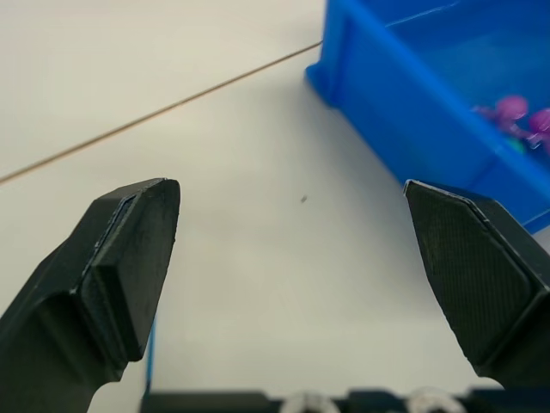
The depth of the spot at pixel (x=526, y=232) is 0.064 m.
The depth of the spot at pixel (x=411, y=202) is 0.097 m.
The depth of the spot at pixel (x=156, y=217) is 0.078 m.
